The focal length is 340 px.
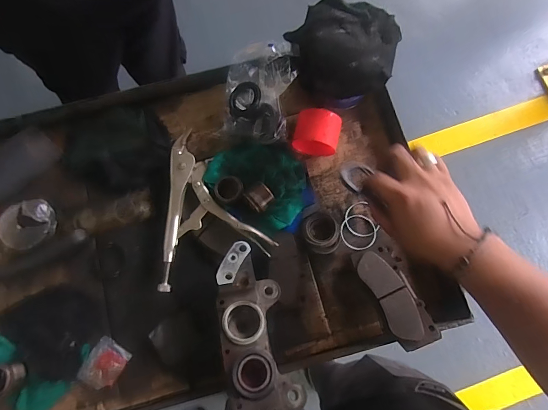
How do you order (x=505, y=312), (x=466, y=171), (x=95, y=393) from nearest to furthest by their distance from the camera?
(x=505, y=312), (x=95, y=393), (x=466, y=171)

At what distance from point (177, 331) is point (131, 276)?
0.106 metres

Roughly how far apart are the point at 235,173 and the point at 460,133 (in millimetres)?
1245

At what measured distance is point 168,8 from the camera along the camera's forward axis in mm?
795

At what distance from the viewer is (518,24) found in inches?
59.28

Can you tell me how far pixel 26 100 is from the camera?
1.892 meters

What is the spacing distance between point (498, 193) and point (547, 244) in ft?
0.901

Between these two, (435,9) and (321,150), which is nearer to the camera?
(321,150)

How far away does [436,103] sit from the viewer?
1.438m

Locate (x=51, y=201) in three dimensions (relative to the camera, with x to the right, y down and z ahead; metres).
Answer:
(-0.327, -0.005, 0.496)

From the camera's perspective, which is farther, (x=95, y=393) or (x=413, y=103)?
(x=413, y=103)

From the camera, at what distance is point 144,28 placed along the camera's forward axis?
0.793 meters

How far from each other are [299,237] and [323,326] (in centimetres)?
13.0

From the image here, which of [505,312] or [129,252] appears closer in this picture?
[505,312]

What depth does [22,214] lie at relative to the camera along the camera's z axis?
481 millimetres

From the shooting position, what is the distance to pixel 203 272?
0.494 m

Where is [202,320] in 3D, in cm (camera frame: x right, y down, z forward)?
(-10.2, 16.5, 48.2)

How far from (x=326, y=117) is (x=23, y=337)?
0.517m

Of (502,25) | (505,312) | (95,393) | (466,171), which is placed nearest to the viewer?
(505,312)

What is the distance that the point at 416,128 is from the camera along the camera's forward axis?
1.464 meters

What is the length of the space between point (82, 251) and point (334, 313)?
378 millimetres

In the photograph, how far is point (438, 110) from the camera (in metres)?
1.430

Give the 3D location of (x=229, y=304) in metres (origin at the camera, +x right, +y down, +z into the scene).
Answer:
(-0.058, 0.131, 0.443)
